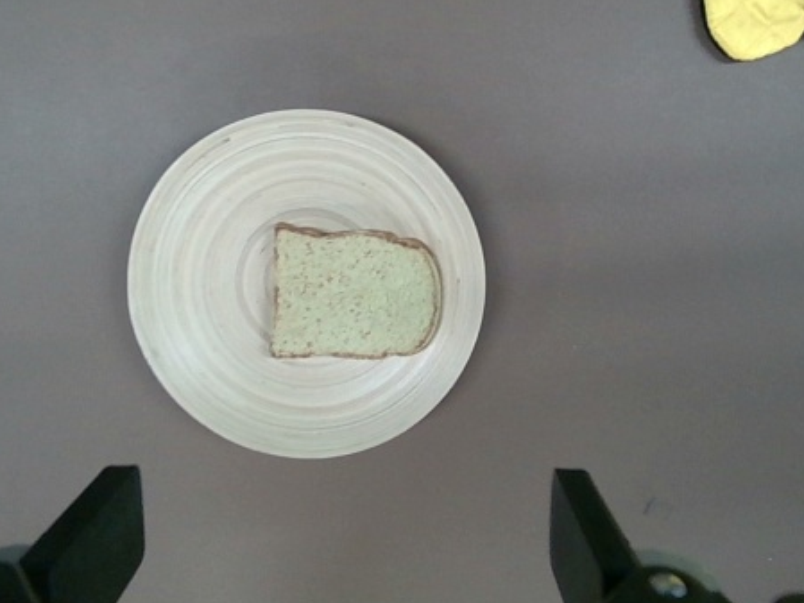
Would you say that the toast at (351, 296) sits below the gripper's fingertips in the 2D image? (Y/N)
N
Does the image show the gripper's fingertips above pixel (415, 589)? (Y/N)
Y
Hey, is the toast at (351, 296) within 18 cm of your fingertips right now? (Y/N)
N
